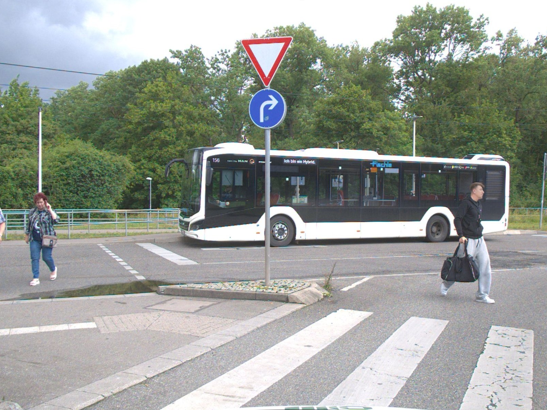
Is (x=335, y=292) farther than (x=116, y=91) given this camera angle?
No

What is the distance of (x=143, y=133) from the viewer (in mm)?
67475

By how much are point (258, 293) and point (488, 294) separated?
11.3ft

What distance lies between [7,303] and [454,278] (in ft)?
21.0

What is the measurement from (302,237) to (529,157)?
63.2m

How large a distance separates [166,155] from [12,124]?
14420 millimetres

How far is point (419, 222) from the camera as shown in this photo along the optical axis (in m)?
19.0

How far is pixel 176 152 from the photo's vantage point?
57.6 meters

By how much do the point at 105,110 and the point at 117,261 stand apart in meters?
66.1

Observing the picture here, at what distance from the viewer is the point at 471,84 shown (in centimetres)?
7565

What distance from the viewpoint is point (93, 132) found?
253 feet

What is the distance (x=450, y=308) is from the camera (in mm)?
7693

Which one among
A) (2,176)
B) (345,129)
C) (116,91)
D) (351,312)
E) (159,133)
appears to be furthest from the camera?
(116,91)

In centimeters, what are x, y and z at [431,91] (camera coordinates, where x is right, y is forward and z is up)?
(2254, 7779, 1546)

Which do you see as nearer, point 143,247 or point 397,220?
point 143,247

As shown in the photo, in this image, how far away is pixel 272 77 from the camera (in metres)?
8.63

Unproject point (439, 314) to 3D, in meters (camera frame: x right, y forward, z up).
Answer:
(2.24, 7.36, -1.41)

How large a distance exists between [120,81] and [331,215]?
62771mm

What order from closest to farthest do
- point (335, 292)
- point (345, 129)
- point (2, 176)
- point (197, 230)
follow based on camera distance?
1. point (335, 292)
2. point (197, 230)
3. point (2, 176)
4. point (345, 129)

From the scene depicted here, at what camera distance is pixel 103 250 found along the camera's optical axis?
1563 cm

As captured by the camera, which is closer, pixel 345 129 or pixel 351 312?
pixel 351 312

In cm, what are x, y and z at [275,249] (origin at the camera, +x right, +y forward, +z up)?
(4, 1620, -124)

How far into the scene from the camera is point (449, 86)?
77146mm
